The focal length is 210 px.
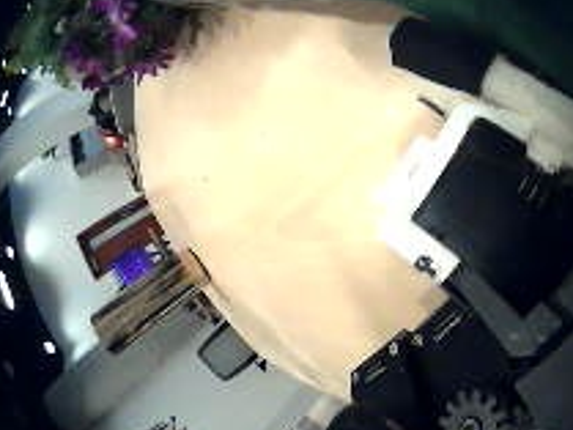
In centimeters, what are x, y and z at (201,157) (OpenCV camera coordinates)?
(-8.1, -5.3, 19.0)

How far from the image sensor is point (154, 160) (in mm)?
361

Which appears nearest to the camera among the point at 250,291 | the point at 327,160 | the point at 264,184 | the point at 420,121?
the point at 420,121

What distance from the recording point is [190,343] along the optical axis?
2128mm

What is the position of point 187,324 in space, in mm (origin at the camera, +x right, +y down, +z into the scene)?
(-1220, 1265, 2244)

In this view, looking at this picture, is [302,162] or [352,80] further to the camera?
[302,162]

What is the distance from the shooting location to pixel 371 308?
0.393 ft

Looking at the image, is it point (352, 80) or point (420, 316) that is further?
point (420, 316)

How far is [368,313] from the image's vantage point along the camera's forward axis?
0.125 metres

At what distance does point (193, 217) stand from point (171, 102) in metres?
0.166

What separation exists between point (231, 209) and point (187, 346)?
8.797 ft

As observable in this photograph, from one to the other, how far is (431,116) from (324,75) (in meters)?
0.045

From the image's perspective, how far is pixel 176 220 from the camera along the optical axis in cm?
42.8

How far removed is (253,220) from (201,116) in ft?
0.310

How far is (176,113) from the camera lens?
19.5 centimetres

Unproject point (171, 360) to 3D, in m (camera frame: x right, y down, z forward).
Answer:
(-1.396, 1.601, 1.956)

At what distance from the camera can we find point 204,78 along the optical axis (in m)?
0.133

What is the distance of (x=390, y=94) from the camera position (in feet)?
0.192

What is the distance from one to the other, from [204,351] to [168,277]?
72.79 inches

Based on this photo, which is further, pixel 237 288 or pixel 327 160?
pixel 237 288

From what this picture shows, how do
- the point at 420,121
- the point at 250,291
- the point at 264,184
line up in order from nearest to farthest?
the point at 420,121, the point at 264,184, the point at 250,291

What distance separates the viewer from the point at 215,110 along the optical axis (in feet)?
0.458

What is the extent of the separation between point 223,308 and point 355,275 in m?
0.584
